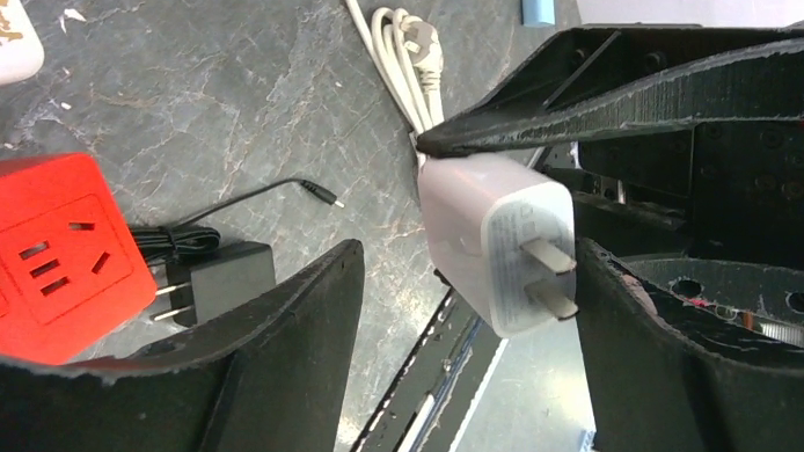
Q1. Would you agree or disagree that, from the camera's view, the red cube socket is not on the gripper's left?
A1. disagree

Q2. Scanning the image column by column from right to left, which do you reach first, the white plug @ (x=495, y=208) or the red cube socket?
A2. the white plug

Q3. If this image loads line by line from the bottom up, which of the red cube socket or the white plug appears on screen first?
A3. the red cube socket

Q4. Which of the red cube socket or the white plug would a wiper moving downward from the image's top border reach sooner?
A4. the white plug

